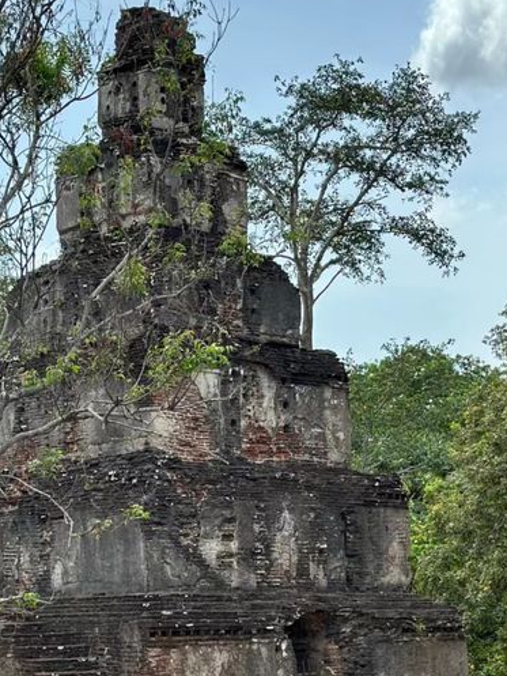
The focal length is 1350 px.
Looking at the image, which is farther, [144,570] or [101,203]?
[101,203]

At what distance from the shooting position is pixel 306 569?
1948cm

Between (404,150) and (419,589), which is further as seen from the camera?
(404,150)

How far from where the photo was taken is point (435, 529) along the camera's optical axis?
79.4 feet

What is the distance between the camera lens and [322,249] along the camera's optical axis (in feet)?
105

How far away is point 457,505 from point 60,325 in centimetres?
779

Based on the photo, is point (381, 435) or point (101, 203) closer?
point (101, 203)

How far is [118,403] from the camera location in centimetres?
1647

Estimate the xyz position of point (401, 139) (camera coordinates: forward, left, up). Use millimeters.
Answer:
(31006, -3330, 4459)

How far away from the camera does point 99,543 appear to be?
18.3 metres

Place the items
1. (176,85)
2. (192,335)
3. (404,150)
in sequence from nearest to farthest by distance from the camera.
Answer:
(192,335) < (176,85) < (404,150)

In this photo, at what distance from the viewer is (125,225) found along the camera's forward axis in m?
21.1

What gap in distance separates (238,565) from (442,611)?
3571mm

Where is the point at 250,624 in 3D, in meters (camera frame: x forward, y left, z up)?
(17.74, 0.03, -3.81)

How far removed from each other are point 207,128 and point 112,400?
5.58 metres

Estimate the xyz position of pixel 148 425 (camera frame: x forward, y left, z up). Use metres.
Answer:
(19.11, 1.49, -1.24)

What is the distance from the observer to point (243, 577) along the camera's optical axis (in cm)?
1880

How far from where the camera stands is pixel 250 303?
21.1m

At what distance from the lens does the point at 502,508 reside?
23.0m

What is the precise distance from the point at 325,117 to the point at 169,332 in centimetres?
1272

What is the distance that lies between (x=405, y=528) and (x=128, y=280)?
646 centimetres

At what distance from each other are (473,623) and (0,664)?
9.68 meters

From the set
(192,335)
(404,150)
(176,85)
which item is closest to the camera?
(192,335)
